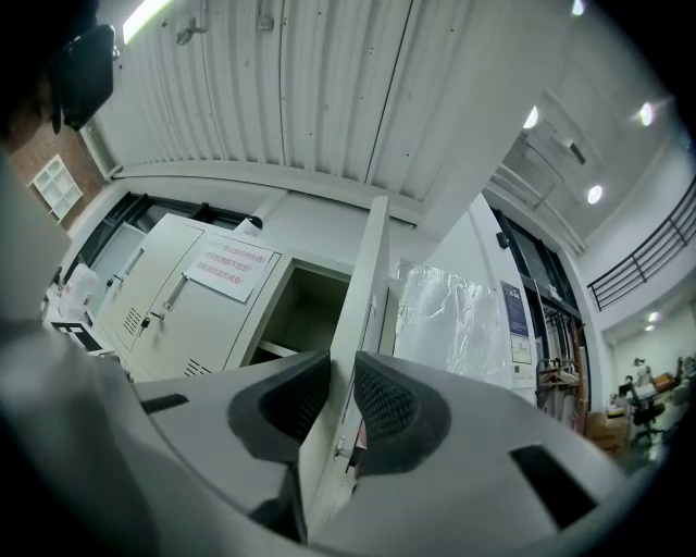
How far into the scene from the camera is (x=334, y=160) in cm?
115.6

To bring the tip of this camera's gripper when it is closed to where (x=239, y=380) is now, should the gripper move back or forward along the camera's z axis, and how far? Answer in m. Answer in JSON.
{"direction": "back", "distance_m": 0.050}

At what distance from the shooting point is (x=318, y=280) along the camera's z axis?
18.39 inches

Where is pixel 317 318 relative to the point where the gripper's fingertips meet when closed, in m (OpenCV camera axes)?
(-0.119, 0.150, 0.622)

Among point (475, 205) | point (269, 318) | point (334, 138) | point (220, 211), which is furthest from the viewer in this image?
point (475, 205)

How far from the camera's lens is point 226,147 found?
3.767 feet

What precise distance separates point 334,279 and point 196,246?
16.85 inches

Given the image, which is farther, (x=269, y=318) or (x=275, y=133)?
(x=275, y=133)

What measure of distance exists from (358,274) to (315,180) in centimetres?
132.9

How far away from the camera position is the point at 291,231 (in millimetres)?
1067

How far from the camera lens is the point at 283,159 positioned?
47.87 inches

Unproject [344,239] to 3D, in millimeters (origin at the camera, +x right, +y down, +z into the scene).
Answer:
(-4, -227, 1087)

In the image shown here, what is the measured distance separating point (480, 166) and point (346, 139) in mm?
894

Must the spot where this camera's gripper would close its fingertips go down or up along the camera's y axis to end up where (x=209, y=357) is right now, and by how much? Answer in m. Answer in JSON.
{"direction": "down", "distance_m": 0.122}

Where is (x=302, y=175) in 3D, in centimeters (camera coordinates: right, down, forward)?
(-34.6, -80.9, 122.1)

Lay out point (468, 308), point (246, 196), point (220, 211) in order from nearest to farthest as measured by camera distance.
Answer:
point (468, 308) → point (246, 196) → point (220, 211)

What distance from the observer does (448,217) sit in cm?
101.0

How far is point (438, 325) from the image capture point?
1.305ft

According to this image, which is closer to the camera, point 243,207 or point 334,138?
point 334,138

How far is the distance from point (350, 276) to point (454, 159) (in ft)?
3.40

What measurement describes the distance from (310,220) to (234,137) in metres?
1.14

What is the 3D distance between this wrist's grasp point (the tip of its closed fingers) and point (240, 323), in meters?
0.30

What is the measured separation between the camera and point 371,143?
97.7 cm

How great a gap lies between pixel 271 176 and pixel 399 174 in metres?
1.04

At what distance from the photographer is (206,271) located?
0.35m

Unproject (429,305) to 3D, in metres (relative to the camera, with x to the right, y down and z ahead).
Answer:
(0.235, 0.088, 0.425)
